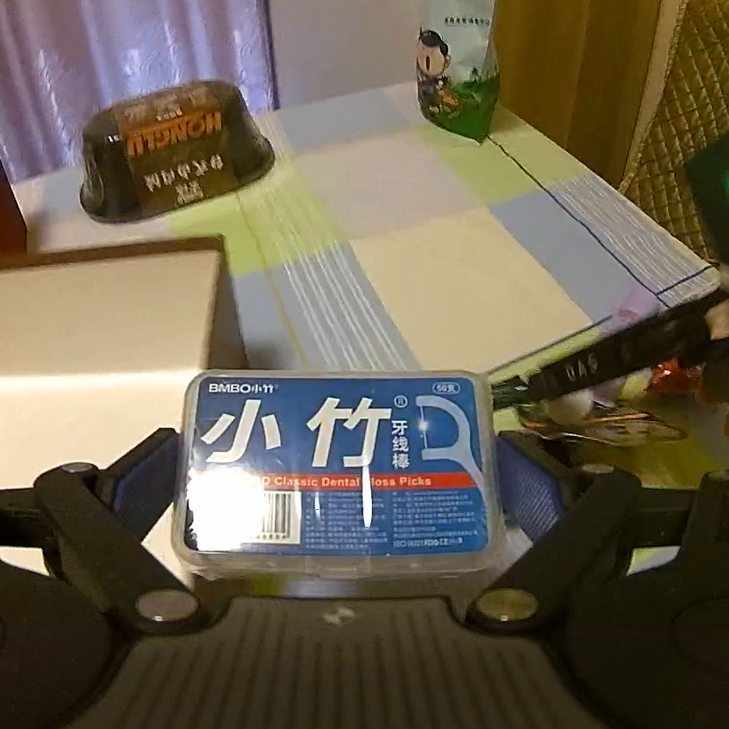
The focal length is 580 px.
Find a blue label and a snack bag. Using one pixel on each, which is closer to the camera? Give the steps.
Blue label: pixel (341, 469), depth ≈ 13.4 cm
Snack bag: pixel (457, 18), depth ≈ 55.5 cm
Depths: 13.4 < 55.5
Closer to the camera: blue label
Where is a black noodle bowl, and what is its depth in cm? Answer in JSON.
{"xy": [176, 150], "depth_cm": 53.4}
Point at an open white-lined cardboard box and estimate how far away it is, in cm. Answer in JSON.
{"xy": [55, 345], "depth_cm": 38.8}
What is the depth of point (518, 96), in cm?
87.5
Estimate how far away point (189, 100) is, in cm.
54.4
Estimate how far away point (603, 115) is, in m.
0.985
